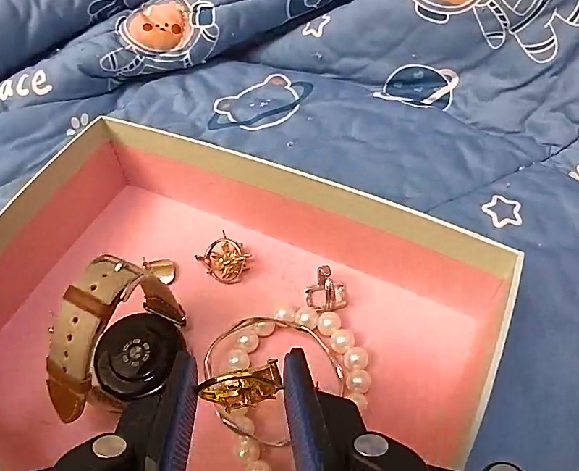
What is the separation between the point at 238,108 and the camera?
0.879ft

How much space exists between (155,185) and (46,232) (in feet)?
0.205

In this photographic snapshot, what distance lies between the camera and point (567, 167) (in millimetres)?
228

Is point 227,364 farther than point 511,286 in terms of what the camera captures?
Yes

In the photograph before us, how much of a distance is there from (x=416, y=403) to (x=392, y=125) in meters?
0.161

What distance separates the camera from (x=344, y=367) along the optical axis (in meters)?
0.168

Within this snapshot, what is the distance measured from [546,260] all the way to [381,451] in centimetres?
16.2

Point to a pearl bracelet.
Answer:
[337, 340]

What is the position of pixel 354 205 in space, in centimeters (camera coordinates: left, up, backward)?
(-2.5, 1.1, -16.6)

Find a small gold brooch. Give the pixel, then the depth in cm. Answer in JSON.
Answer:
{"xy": [242, 388], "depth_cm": 13.7}

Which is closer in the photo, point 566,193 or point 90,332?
point 90,332

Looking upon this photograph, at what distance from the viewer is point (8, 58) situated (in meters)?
0.252

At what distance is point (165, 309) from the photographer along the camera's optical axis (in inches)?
6.84

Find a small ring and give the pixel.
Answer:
(327, 294)

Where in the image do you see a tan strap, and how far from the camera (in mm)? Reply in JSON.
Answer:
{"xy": [84, 328], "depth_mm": 123}

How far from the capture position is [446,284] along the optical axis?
172 millimetres

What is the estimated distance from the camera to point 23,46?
0.253 m

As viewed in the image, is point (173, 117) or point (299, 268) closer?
point (299, 268)

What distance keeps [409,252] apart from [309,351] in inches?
2.19

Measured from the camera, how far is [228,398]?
5.42 inches

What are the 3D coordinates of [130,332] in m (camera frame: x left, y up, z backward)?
(0.065, -0.040, -0.172)

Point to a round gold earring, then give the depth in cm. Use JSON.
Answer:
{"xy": [225, 259], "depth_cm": 19.5}
